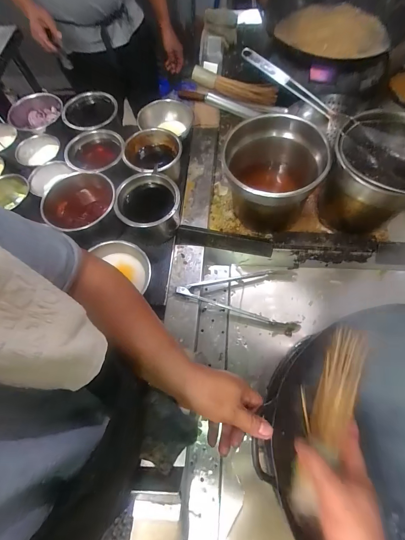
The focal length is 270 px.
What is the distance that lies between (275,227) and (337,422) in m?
0.494

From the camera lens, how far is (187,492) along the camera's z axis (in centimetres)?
55.1

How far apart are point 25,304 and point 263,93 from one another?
980mm

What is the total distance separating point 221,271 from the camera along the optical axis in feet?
2.309

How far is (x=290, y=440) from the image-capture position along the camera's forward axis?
41.5 cm

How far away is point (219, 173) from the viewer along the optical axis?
2.742ft

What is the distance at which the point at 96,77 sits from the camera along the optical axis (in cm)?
109.4

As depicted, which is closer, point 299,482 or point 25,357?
point 25,357

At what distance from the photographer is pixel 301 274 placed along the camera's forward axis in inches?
26.84

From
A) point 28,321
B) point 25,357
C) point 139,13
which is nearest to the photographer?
point 25,357

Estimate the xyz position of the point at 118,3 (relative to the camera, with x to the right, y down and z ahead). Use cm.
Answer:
(-30.3, -97.0, 93.2)

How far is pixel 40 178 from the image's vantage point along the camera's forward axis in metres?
0.771

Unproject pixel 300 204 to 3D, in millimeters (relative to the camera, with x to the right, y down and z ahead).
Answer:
(252, -170, 675)

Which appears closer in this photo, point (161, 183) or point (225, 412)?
point (225, 412)

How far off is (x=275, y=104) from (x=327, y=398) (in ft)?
2.849

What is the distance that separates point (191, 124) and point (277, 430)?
89.0 cm

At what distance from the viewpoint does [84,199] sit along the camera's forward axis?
0.728m

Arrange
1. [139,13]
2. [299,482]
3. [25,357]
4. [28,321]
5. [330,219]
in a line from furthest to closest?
[139,13]
[330,219]
[299,482]
[28,321]
[25,357]

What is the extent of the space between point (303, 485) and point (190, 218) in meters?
0.593

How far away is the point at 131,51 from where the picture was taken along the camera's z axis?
43.48 inches

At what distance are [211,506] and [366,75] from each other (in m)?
1.210

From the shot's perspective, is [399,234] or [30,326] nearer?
[30,326]

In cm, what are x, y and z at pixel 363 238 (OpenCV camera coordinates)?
(41.3, -8.3, 67.4)
